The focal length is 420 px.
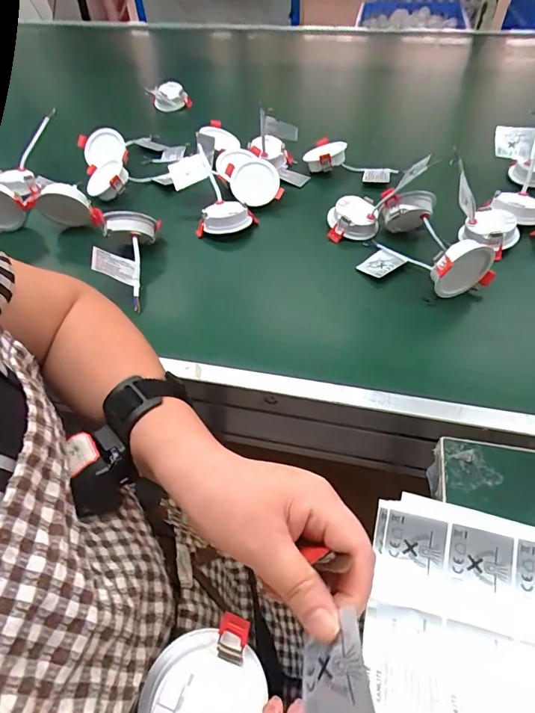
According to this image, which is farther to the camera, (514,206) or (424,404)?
(514,206)

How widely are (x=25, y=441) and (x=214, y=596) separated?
0.757 feet

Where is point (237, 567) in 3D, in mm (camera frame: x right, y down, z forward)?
(-29, 209, 417)

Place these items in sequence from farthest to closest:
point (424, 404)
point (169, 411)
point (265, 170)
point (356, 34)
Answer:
1. point (356, 34)
2. point (265, 170)
3. point (424, 404)
4. point (169, 411)

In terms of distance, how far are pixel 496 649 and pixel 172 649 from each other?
19.7cm

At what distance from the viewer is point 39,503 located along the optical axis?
191 mm

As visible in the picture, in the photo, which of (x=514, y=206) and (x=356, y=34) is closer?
(x=514, y=206)

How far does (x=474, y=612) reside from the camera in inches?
10.63

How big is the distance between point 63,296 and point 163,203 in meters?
0.385

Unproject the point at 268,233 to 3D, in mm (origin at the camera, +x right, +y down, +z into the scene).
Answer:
(2, -178, 607)

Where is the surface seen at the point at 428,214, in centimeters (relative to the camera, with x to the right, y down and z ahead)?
(21.1, -18.6, 55.1)

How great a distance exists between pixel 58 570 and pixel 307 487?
0.413 ft

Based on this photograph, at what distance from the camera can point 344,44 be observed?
138.3cm

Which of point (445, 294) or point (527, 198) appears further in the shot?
point (527, 198)

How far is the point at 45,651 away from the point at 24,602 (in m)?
0.025

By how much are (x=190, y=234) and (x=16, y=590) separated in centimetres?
52.6

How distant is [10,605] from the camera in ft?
0.530

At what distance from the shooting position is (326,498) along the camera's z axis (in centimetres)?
23.2

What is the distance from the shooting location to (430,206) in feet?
1.802

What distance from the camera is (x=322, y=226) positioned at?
605 mm

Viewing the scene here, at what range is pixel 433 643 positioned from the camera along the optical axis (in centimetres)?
26.1

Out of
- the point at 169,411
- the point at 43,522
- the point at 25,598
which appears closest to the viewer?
the point at 25,598

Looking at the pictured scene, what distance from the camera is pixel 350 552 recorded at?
0.715 ft
